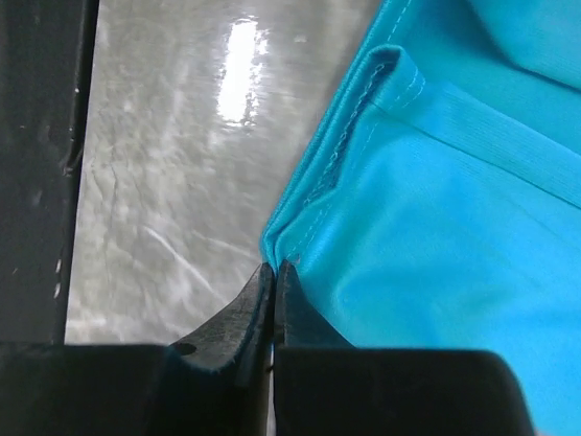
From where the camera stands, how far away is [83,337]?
18.1 centimetres

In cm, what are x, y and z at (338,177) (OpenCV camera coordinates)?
(1.9, -1.6, 16.2)

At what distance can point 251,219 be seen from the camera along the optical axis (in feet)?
0.55

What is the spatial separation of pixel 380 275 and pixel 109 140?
0.404 ft

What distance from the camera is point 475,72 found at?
6.04 inches

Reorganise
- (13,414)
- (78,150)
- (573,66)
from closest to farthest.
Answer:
(13,414), (573,66), (78,150)

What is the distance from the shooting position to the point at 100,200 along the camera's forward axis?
17.2 cm

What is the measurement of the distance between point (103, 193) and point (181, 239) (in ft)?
0.12

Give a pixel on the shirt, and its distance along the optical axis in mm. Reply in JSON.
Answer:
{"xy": [450, 236], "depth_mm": 158}

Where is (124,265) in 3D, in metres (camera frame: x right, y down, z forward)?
(-0.071, 0.020, 0.175)

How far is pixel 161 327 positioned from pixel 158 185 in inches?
2.43

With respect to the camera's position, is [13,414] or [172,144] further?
[172,144]

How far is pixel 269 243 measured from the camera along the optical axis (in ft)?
0.55

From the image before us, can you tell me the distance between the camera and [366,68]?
0.15 metres

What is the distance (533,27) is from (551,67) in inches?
0.61

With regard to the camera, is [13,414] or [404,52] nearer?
[13,414]

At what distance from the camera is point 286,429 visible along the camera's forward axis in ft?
0.10

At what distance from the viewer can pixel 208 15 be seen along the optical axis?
15.9 centimetres
